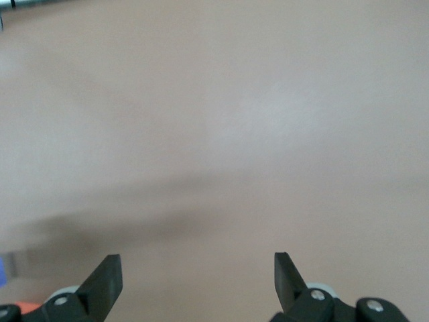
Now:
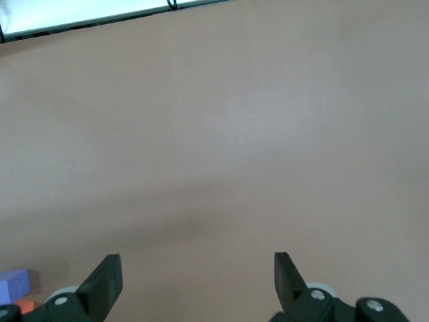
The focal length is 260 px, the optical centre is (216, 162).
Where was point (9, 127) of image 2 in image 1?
[17, 109]
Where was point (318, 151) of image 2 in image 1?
[376, 147]
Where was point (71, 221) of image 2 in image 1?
[84, 218]
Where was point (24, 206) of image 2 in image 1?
[32, 200]
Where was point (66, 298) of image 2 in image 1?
on the gripper
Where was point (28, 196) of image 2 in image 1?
[36, 189]
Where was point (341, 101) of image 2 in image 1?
[407, 88]
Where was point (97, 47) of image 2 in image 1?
[119, 17]
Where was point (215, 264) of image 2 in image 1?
[247, 274]
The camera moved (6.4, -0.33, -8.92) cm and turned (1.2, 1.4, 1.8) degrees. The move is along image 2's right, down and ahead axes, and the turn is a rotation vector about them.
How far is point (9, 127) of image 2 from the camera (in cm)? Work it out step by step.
In image 1: (17, 109)
Lens distortion: small
With the camera's turn undone = (17, 109) rotated by (-1.2, -1.4, -1.8) degrees = (6, 120)
Parallax in y = 120 - 127 = -7 px, too small to triangulate
Depth by eye ≈ 63.0 cm
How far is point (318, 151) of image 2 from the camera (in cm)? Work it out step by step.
In image 1: (376, 147)
Lens distortion: small
With the camera's turn undone = (376, 147) rotated by (-1.2, -1.4, -1.8) degrees = (367, 148)
Parallax in x = 367 - 318 = 49 px
Pixels from centre = 367 - 216 = 151 px
Depth = (focal length · move right - pixels from centre · move ahead) / parallax = (260 · 6.4 - 151 · (-8.92)) / 49 = (1664 - (-1346.92)) / 49 = 3010.92 / 49 = 61.4 cm
